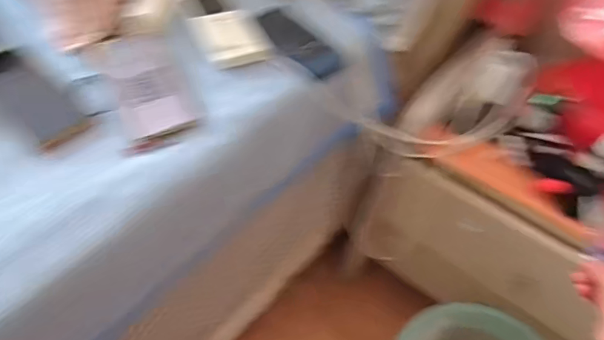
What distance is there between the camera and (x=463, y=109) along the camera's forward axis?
2.207ft

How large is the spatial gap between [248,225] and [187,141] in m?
0.155

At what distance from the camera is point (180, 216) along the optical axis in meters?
0.559

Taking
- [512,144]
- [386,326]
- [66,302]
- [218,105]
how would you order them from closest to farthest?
[66,302]
[218,105]
[512,144]
[386,326]

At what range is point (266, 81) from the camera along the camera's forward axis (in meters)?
0.591

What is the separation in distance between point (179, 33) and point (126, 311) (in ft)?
1.167

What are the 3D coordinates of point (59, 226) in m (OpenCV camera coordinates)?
(-0.249, 0.058, 0.459)

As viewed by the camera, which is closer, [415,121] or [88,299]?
[88,299]

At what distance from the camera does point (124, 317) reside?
1.746 ft

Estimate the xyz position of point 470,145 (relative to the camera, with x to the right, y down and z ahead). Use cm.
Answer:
(23.7, -3.4, 67.3)

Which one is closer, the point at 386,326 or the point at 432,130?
the point at 432,130

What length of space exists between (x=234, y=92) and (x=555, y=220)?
0.440 metres

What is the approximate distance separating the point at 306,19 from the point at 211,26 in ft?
0.460

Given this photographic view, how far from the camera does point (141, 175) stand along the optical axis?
20.52 inches

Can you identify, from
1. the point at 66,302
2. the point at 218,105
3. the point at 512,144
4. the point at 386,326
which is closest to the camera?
the point at 66,302

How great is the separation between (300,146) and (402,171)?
0.501 ft

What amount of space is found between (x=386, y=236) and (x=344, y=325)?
0.715 feet

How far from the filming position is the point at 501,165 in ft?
2.176

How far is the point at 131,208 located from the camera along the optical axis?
0.515 metres

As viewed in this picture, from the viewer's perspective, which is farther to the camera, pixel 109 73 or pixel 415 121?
pixel 415 121

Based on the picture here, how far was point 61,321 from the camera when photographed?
18.25 inches

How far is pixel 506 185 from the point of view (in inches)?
25.50

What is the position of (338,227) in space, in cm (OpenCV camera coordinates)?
(6.5, 10.3, 83.2)
